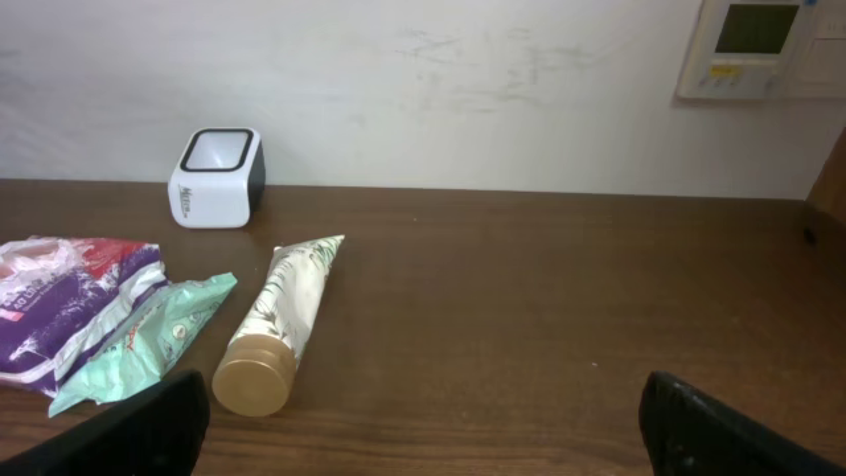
Is the gripper currently to the right of the mint-green packet, so that it must move left?
Answer: Yes.
tool tip to the tube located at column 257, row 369, distance please
Answer: 20.6 cm.
Determine the axial distance between the fingertips and the mint-green packet.
Answer: 14.9 cm.
